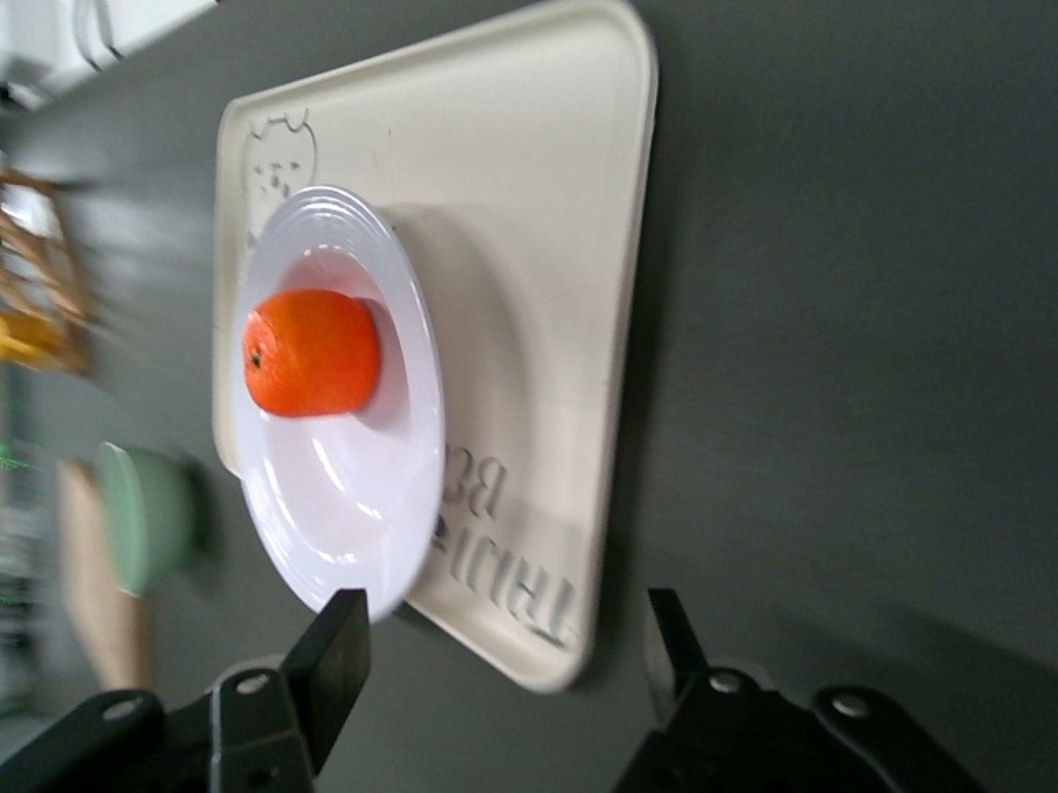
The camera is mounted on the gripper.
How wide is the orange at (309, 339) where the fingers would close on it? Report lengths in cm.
6.5 cm
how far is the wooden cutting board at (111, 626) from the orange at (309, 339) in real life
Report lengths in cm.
75.7 cm
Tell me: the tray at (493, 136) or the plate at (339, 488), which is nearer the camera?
The tray
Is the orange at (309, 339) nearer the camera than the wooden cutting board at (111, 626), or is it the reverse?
The orange
